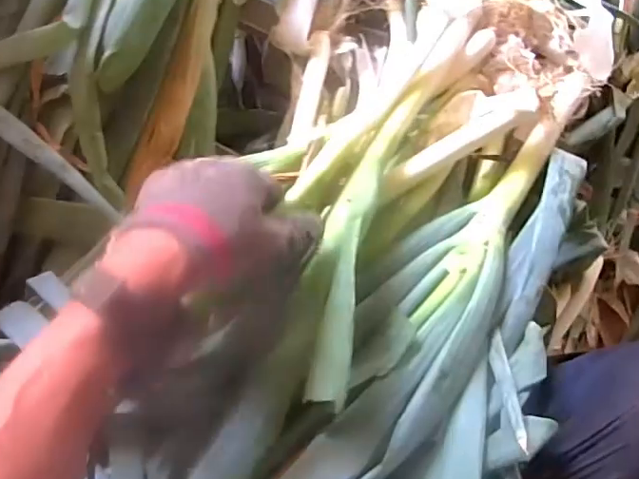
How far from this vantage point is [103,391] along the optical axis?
0.954ft

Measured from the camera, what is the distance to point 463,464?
1.326 ft

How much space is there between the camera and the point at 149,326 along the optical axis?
304 millimetres

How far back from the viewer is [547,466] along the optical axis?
42.3 cm

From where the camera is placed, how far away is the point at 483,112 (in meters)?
0.515

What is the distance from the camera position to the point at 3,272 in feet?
1.564

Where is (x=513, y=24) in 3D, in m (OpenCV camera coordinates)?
(0.213, -0.234, 0.578)

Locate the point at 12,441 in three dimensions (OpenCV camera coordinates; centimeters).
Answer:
(-14.5, 9.6, 23.7)

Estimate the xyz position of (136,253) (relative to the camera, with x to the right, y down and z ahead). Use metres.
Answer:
(-0.098, 0.007, 0.303)

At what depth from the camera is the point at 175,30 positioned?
0.517 metres

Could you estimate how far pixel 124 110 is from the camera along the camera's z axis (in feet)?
1.675

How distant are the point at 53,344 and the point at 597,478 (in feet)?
1.310

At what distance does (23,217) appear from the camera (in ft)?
1.531
